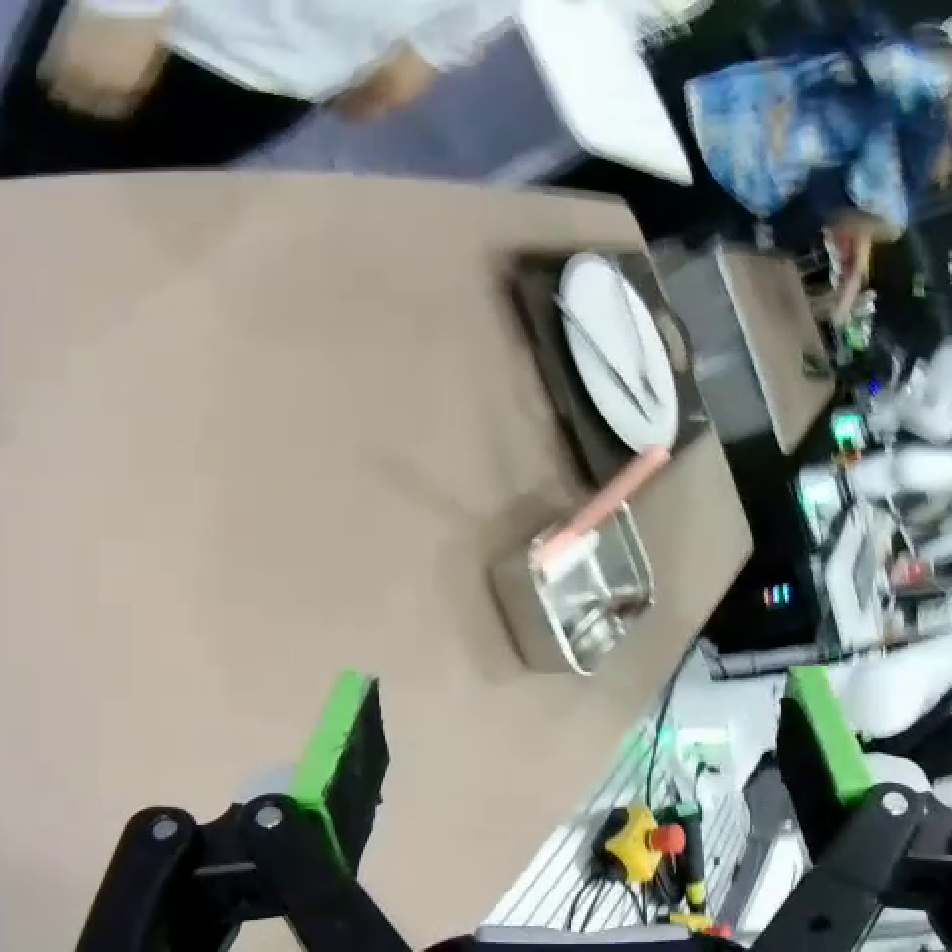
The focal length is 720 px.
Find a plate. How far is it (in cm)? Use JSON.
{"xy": [599, 298], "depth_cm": 86.5}
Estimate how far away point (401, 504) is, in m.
0.53
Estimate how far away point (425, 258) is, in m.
0.62
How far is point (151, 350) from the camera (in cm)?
37.8
